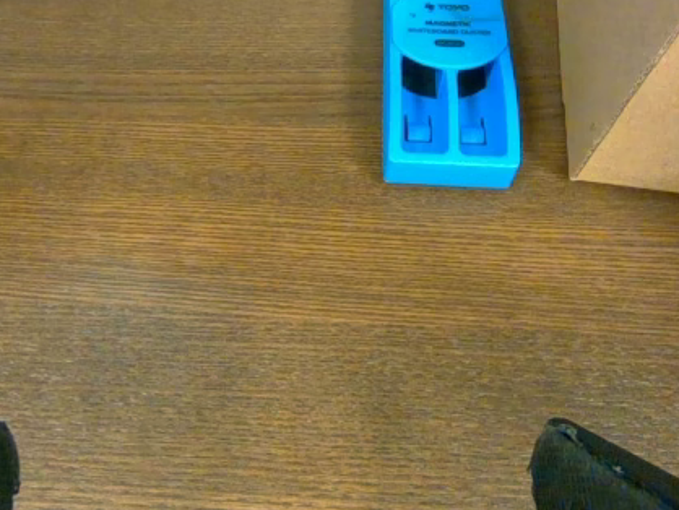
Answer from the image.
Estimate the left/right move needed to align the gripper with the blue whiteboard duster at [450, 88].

7.2 centimetres right

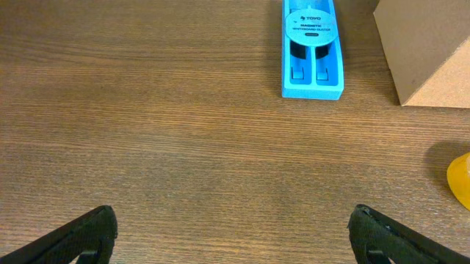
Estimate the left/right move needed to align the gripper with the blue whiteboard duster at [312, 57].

7.2 centimetres right

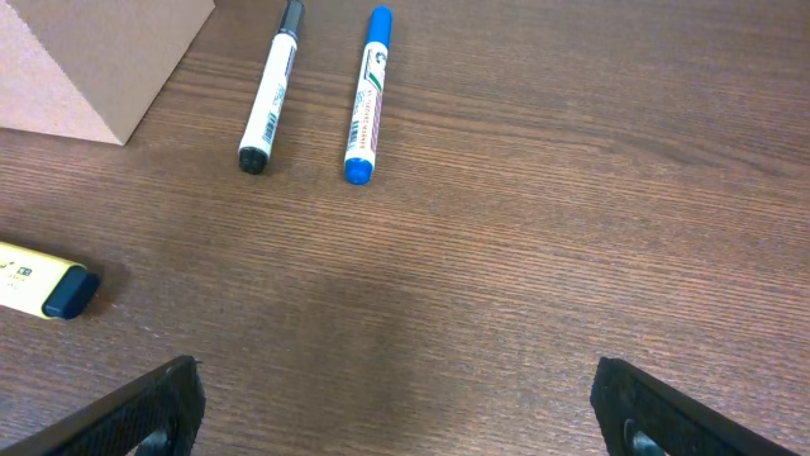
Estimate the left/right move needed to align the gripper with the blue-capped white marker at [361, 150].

2.1 centimetres left

